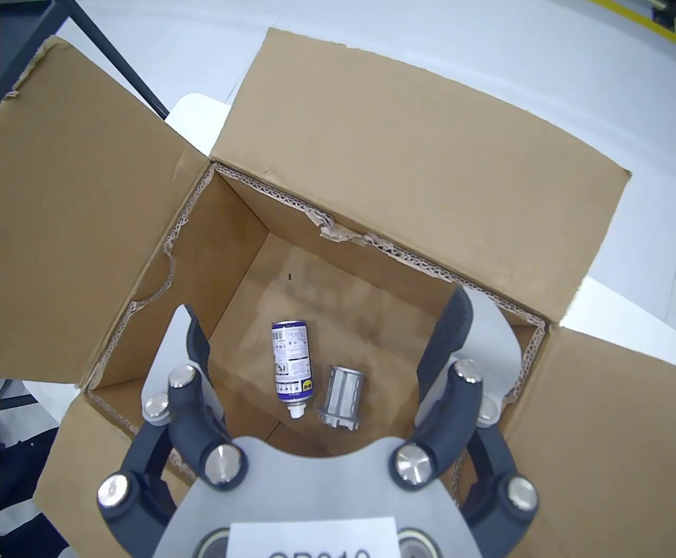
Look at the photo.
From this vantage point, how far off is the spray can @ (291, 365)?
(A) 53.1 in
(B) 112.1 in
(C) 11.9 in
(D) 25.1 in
C
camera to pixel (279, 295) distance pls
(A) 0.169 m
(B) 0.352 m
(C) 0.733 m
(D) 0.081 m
B
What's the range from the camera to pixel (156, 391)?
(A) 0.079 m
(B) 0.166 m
A
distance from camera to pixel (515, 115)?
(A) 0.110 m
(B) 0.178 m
B
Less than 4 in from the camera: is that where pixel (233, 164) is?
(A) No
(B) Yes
A
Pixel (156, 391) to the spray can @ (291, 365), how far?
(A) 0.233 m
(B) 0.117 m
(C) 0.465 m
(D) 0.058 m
A
